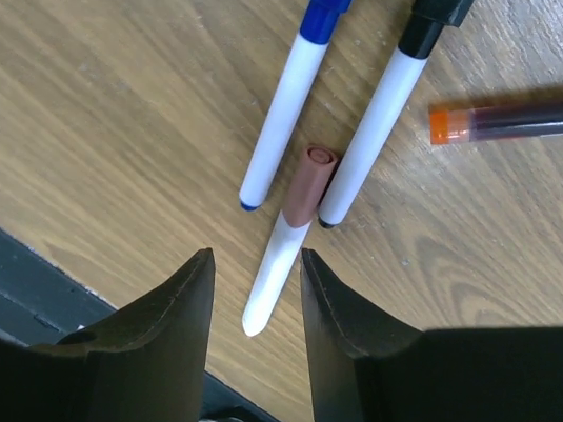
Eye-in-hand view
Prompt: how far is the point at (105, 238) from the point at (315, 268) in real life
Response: 13.2 cm.

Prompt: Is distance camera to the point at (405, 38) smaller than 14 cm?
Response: Yes.

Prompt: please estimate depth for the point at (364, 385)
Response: 5.0 cm.

